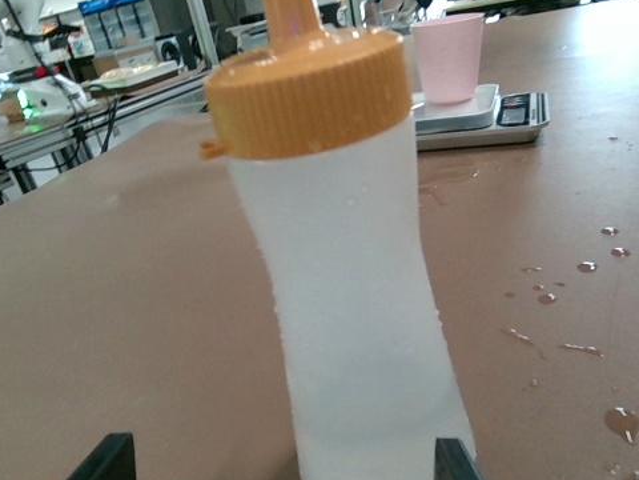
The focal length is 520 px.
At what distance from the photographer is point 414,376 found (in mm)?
153

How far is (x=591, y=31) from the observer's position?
105.7 cm

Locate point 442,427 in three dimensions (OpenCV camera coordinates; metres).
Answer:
(0.041, 0.062, 0.167)

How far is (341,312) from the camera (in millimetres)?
140

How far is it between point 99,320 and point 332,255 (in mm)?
284

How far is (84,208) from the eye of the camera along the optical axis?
24.20 inches

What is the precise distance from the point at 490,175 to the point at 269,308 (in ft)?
0.820

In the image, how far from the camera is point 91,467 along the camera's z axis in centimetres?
12.6

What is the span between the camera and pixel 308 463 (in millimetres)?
182

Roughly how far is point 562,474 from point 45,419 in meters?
0.253

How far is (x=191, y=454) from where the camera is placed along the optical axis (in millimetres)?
230

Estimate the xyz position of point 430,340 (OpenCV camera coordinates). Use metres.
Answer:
(0.034, 0.031, 0.156)

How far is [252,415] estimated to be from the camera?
0.806 feet

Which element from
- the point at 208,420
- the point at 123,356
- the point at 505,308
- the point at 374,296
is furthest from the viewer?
the point at 123,356

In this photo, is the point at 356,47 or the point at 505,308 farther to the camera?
the point at 505,308

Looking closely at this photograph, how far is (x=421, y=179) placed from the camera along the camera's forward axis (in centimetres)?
48.8

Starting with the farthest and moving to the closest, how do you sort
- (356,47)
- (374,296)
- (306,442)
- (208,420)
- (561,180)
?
(561,180), (208,420), (306,442), (374,296), (356,47)

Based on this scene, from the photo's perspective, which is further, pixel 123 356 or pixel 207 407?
pixel 123 356

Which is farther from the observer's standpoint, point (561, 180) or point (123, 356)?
point (561, 180)

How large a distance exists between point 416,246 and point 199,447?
0.153 metres

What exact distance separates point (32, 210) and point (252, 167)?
0.641 metres

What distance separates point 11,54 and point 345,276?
1782mm

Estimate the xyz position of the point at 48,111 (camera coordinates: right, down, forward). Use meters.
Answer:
(-0.824, -0.390, 1.580)
